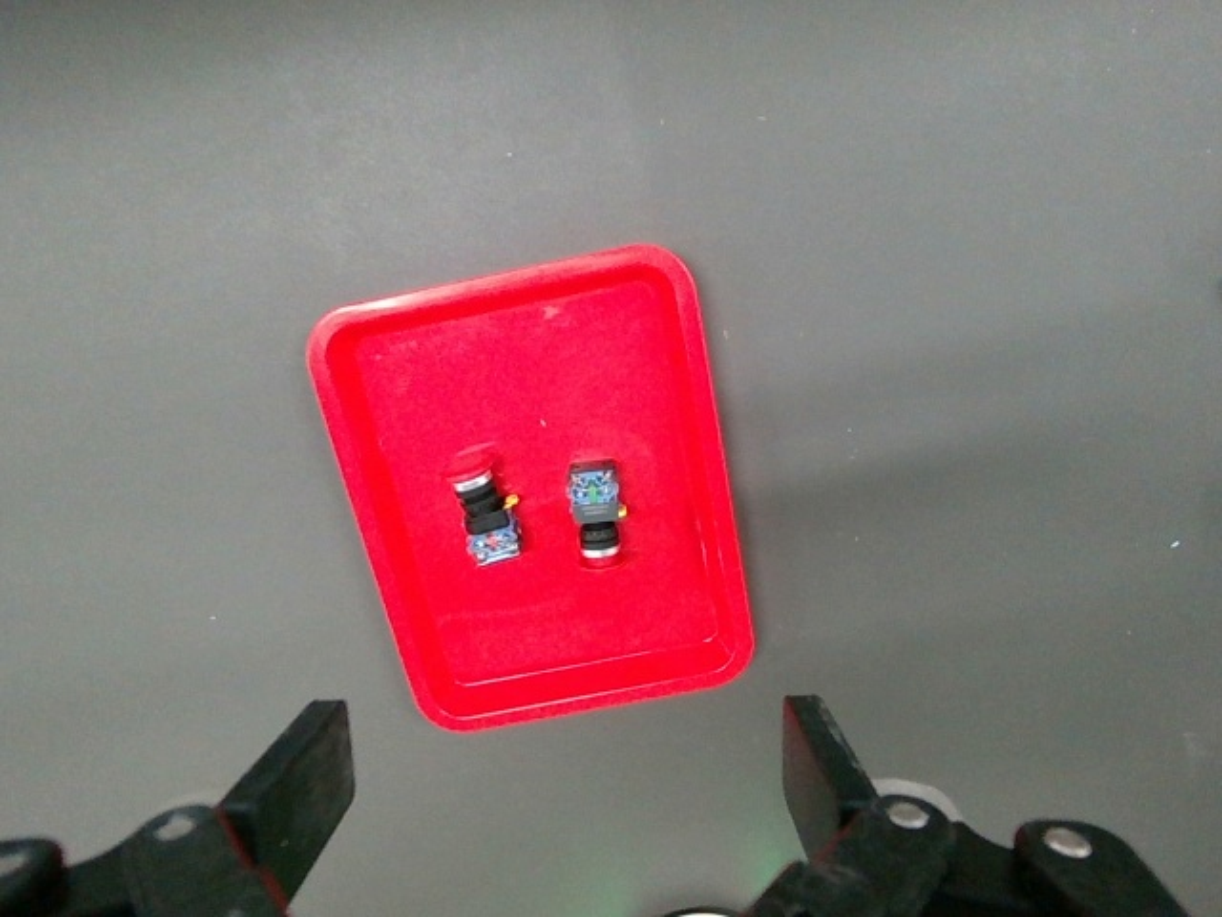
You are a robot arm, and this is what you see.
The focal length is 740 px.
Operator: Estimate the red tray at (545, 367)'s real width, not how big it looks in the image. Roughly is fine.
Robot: around 0.27 meters
